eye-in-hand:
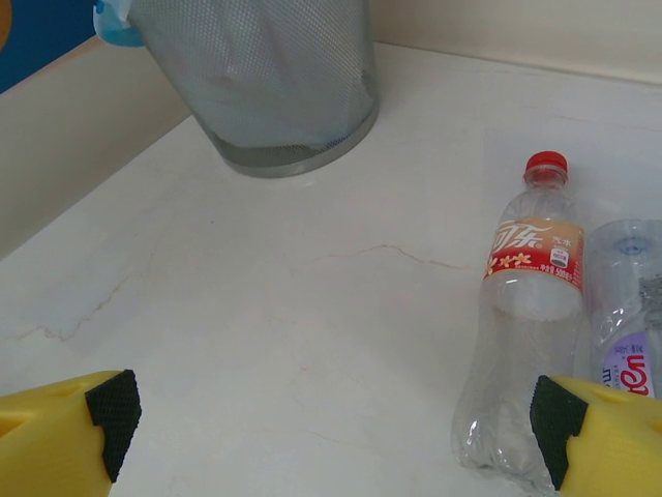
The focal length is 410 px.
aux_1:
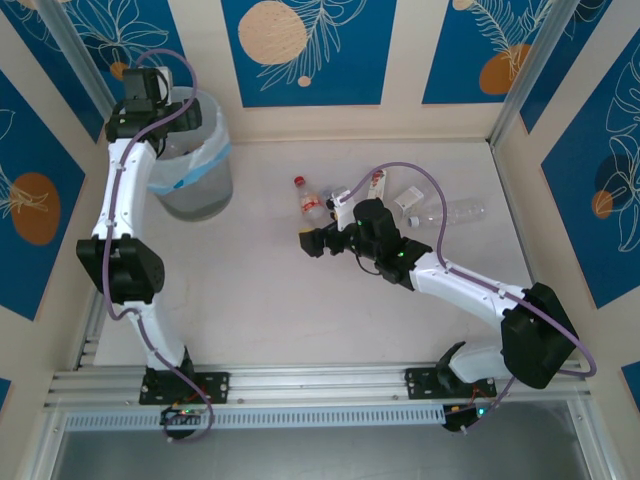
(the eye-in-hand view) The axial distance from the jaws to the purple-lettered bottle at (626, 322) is 12.0 cm.
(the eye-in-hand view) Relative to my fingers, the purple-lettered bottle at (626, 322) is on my right.
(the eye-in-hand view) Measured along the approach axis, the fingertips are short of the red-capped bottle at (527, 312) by 13.8 cm.
